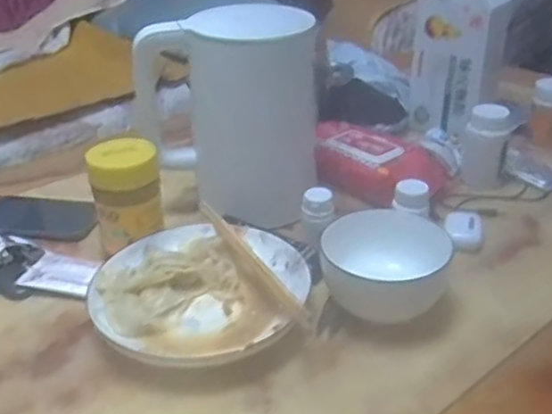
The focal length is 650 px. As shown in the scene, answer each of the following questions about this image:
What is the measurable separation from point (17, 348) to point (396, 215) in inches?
15.09

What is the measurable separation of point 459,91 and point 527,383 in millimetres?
509

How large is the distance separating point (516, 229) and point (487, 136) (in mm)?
136

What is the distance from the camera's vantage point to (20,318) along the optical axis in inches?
25.49

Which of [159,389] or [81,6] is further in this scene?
[81,6]

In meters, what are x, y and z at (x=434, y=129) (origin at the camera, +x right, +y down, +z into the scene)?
(0.246, -0.119, 1.004)

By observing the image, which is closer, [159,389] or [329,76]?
[159,389]

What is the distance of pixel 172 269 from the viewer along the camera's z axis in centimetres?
64.3

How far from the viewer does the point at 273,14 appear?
73.4cm

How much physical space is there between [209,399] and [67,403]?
0.12 metres

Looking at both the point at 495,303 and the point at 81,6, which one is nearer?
the point at 495,303

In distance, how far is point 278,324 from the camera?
0.61 m

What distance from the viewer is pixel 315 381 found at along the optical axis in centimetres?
56.8

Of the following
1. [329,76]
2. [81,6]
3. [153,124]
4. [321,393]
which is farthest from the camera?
[81,6]

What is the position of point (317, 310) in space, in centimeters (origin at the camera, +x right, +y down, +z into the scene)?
(4.0, 10.1, 64.3)

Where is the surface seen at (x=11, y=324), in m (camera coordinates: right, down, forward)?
(-0.254, 0.113, 0.641)

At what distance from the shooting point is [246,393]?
56.0 cm

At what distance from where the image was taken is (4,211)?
80.9cm

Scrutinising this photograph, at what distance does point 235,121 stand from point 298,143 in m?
0.08

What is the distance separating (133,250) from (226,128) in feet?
0.62

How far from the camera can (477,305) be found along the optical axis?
64.6 cm

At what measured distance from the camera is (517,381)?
561mm

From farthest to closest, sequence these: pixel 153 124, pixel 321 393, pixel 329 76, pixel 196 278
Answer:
pixel 329 76, pixel 153 124, pixel 196 278, pixel 321 393
